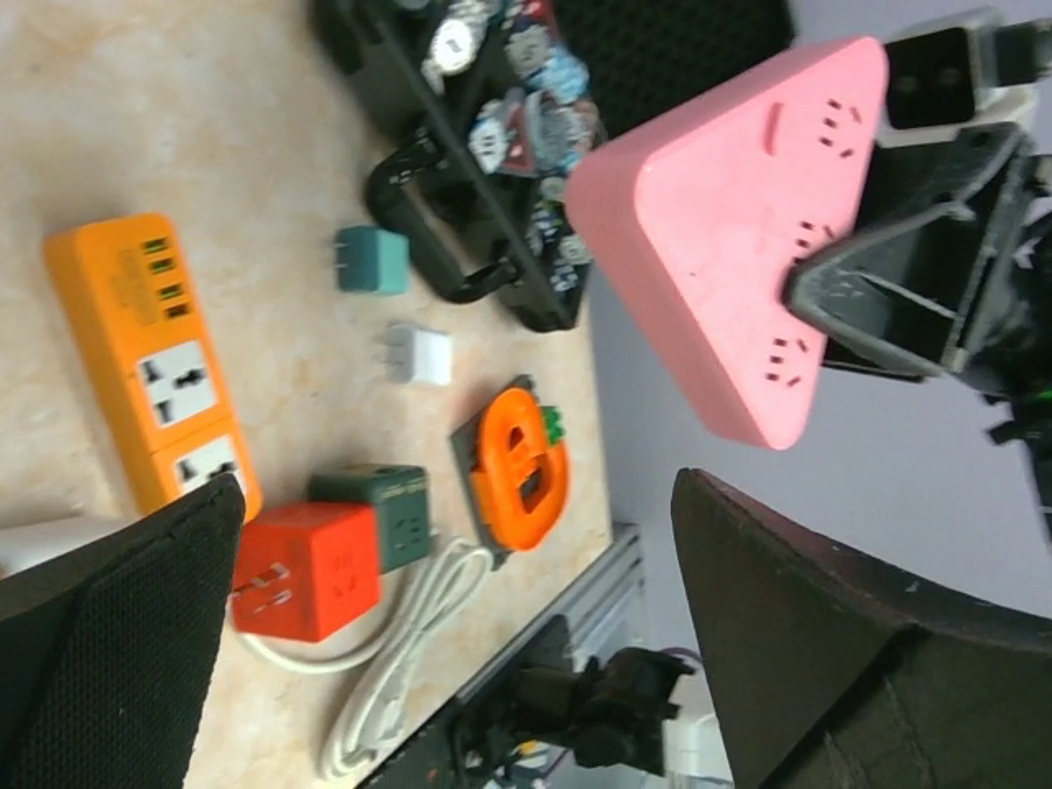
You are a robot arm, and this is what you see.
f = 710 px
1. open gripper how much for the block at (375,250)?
1.9 inches.
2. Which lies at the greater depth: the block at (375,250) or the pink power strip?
The block.
